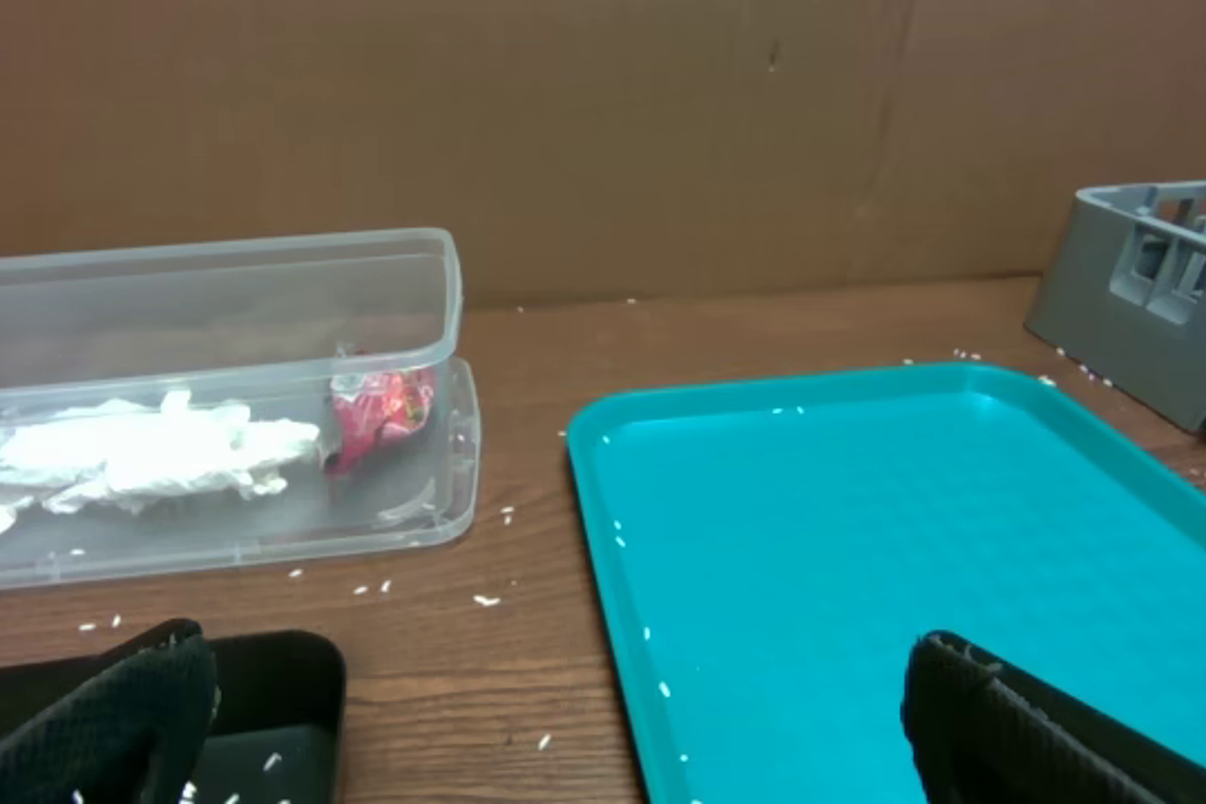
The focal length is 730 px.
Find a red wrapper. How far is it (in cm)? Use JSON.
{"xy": [378, 400], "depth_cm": 32.1}
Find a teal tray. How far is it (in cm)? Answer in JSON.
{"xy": [836, 514], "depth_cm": 37.1}
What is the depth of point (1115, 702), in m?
0.27
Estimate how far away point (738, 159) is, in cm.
57.4
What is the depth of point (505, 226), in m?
0.59
